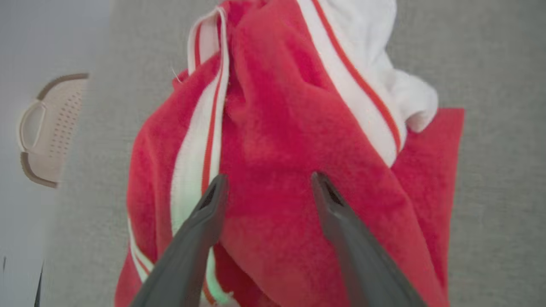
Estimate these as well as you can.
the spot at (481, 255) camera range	5.3 inches.
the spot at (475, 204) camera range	5.6 inches.
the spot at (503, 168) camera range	5.8 inches.
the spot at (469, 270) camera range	5.2 inches.
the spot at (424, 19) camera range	7.9 inches.
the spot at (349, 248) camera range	2.7 inches.
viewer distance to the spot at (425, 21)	7.9 inches.
